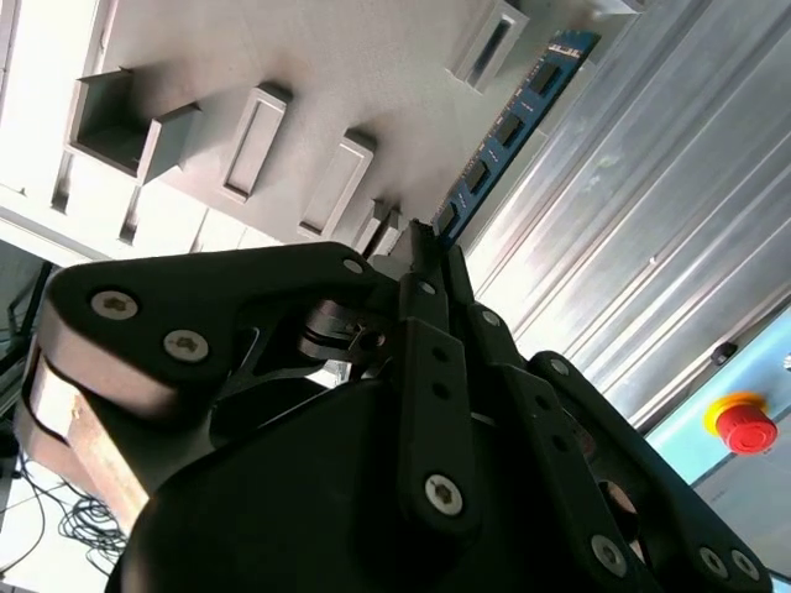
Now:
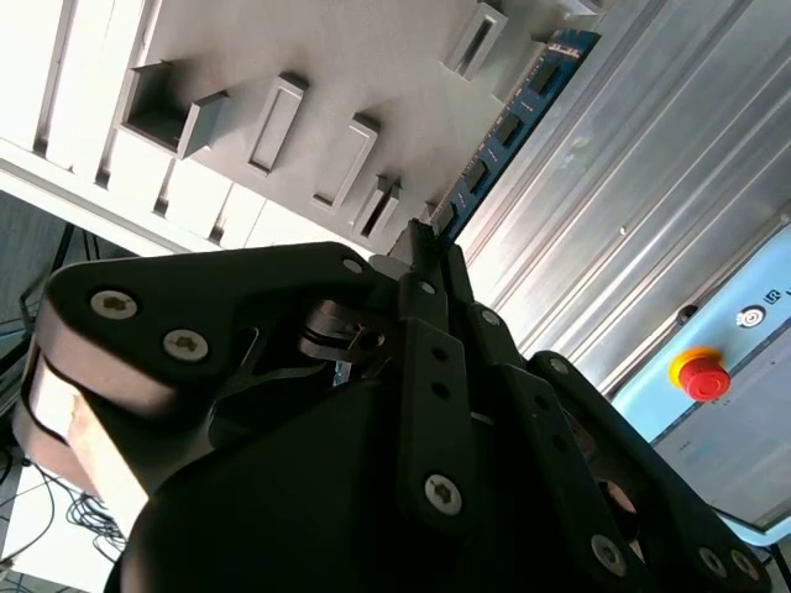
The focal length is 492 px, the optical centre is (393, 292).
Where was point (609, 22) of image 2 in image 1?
[645, 23]
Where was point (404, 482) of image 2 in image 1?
on the gripper
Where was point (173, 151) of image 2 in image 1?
[132, 175]
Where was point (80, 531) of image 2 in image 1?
[73, 545]
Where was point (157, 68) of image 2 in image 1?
[115, 77]
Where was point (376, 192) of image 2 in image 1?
[372, 219]
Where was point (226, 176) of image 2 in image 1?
[200, 200]
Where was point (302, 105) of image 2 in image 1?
[285, 120]
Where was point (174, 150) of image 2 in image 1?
[134, 174]
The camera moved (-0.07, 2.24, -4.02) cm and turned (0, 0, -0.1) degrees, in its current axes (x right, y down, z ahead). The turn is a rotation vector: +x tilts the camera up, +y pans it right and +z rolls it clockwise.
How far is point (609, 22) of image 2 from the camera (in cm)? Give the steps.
Same point in image 1: (645, 23)
Lens distortion: small
With the camera's turn undone = (645, 23) rotated by (0, 0, 0.1) degrees = (645, 23)
Shift in x = 645 − 609 = 36 px
Pixels from centre = 645 − 393 = 252 px
Depth = (focal length × move right − pixels from centre × move ahead) / shift = (492 × (-0.07) − 252 × (-4.02)) / 36 = (-34.44 − (-1013.04)) / 36 = 978.6 / 36 = 27.2 cm
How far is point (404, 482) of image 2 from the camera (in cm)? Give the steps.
Same point in image 1: it moves with the camera, so can't triangulate
Depth ≈ 6.7 cm
